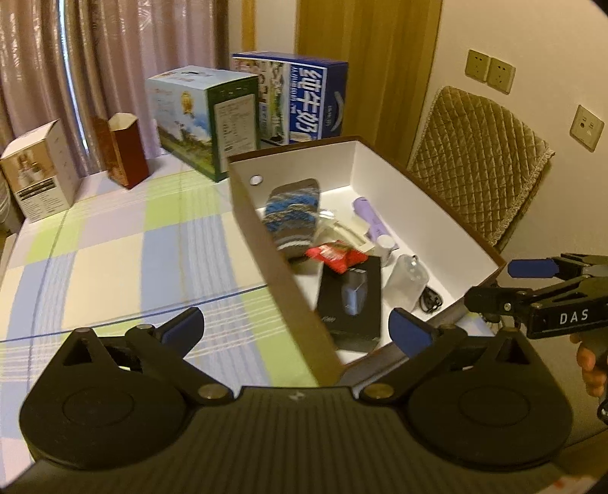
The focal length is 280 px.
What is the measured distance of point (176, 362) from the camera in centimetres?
6.9

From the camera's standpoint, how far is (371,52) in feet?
2.109

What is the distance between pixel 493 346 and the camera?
2.74 inches

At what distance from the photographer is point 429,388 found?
56mm

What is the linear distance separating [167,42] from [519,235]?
5.232 feet

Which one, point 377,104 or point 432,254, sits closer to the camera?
point 432,254

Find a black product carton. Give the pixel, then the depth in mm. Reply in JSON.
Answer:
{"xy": [352, 304], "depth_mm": 315}

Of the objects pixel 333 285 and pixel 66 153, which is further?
pixel 66 153

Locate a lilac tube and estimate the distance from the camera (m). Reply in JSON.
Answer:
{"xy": [371, 222], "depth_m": 0.454}

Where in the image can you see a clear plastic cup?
(407, 281)

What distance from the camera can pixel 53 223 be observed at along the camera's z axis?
44.6cm

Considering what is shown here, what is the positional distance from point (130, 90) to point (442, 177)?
1411 millimetres

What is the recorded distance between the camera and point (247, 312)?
35.8 centimetres

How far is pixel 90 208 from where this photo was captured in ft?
1.597

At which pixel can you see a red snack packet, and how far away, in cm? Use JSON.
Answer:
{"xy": [336, 257], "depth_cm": 32.5}

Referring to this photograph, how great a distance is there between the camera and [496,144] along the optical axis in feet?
1.938

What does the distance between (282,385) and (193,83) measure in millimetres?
513

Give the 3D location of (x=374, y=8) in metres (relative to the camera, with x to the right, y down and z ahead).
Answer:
(0.206, -0.622, 0.544)

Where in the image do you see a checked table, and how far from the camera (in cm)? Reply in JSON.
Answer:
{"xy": [114, 258], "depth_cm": 40.0}

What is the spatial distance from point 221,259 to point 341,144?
28.2cm

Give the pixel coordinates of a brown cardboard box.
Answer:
[281,274]

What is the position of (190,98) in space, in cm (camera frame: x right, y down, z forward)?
(-19.7, -26.4, 45.3)

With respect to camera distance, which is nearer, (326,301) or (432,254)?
(326,301)
